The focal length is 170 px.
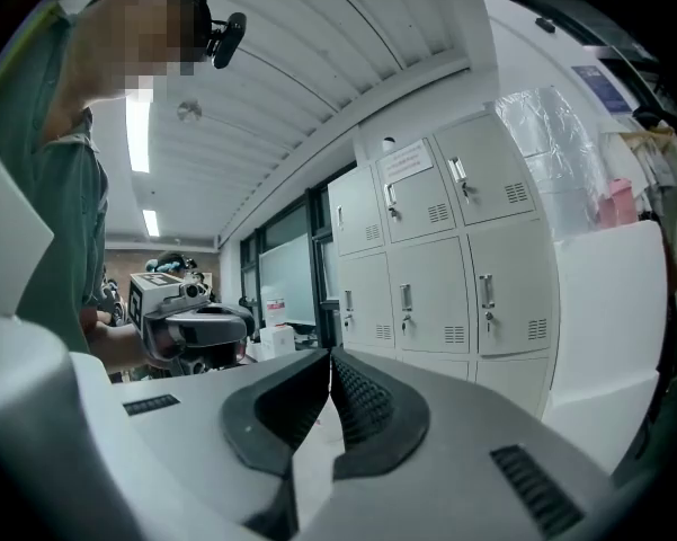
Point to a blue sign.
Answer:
(600,89)

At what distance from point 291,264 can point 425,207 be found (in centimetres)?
214.9

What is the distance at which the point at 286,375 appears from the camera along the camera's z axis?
7.1cm

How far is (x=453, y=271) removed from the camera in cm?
53.6

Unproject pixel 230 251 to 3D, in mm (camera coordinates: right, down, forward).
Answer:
(-2584, -436, 3646)

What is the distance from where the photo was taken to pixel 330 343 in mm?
1986

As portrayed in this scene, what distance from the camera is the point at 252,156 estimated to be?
1699mm

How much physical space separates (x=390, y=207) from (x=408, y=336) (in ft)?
1.72

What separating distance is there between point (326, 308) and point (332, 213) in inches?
49.54

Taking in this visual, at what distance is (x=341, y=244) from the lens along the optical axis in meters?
0.87

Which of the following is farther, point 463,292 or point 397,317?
point 397,317

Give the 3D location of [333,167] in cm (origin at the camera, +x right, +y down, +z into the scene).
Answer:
(-4.6, -118.4, 177.6)

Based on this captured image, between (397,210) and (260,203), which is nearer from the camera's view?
(397,210)

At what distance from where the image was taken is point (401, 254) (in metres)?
0.66

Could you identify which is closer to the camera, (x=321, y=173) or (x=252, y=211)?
(x=321, y=173)

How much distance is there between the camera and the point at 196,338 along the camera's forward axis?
14.3 cm

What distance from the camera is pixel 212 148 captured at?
4.546ft

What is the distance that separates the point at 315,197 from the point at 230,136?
1.26 m

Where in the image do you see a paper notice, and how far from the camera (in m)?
(406, 158), 0.629 m
